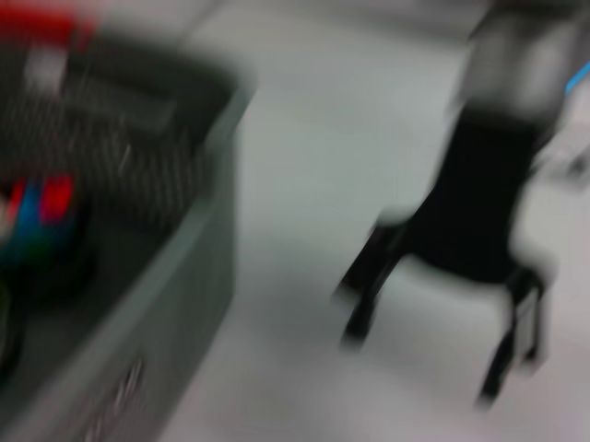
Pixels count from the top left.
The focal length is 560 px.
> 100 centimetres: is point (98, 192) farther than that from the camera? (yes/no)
no
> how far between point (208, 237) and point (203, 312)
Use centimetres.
6.3 centimetres
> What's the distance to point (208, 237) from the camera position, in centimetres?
32.4 centimetres
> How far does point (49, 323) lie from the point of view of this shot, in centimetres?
41.9 centimetres
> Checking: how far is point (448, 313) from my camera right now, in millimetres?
454 millimetres
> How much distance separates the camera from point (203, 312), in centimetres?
36.2 centimetres
